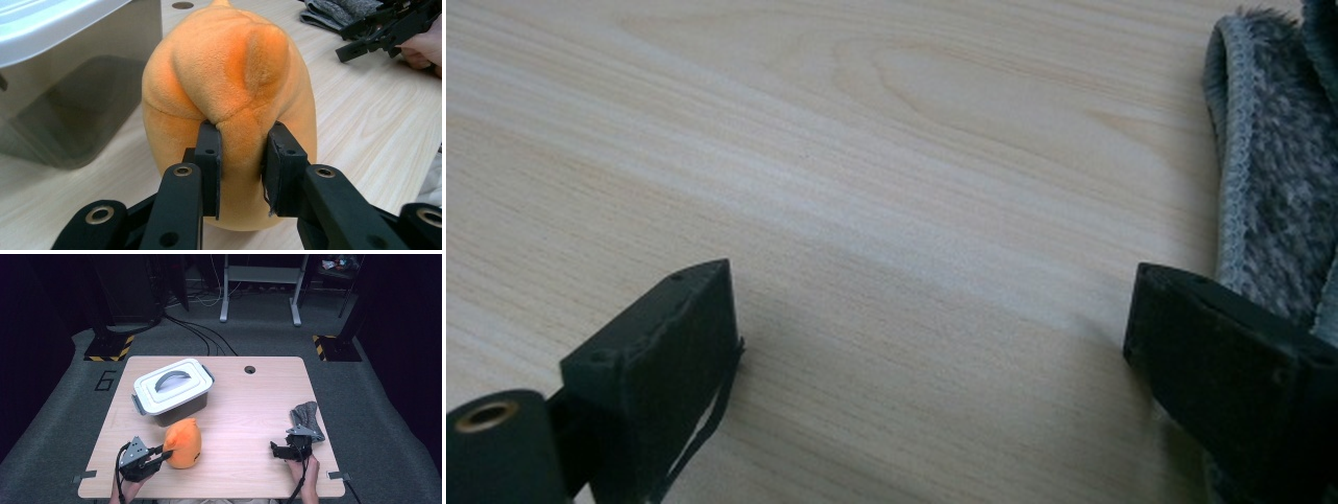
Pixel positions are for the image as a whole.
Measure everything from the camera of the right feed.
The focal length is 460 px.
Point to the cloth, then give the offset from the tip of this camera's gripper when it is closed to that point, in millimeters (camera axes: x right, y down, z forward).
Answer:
(1277, 190), offset (73, -22, -17)

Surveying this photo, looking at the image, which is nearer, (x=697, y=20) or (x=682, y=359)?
(x=682, y=359)

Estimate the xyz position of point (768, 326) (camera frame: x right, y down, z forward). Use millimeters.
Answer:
(-28, 17, 104)

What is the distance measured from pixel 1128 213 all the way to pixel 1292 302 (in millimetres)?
41

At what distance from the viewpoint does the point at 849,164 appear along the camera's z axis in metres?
0.13

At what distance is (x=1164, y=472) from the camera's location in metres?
0.09

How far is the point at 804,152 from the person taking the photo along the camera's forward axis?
129 millimetres

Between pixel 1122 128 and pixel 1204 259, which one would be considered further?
pixel 1122 128

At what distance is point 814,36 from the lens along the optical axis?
0.15 meters

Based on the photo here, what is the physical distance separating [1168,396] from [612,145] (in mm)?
148

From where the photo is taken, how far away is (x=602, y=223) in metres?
0.12

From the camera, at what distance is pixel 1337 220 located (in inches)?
3.63

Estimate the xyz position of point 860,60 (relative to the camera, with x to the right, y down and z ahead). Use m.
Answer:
(-0.009, -0.063, 0.147)

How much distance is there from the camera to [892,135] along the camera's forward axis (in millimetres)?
132

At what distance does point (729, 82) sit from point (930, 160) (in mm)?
69

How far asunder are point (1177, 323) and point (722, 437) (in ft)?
0.29

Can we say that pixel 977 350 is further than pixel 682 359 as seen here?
Yes

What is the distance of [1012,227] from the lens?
11.7 centimetres
